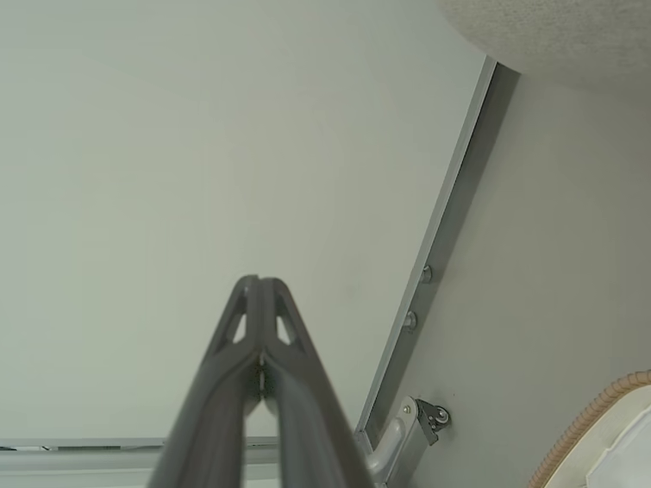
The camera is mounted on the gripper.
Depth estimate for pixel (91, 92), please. About 52.3 centimeters.
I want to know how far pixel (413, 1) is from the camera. About 60.1 centimeters.
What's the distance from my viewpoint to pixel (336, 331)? About 83.2 centimeters.
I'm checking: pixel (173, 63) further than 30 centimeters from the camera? Yes.
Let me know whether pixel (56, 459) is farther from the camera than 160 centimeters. No.
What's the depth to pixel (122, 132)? About 55.7 centimeters.
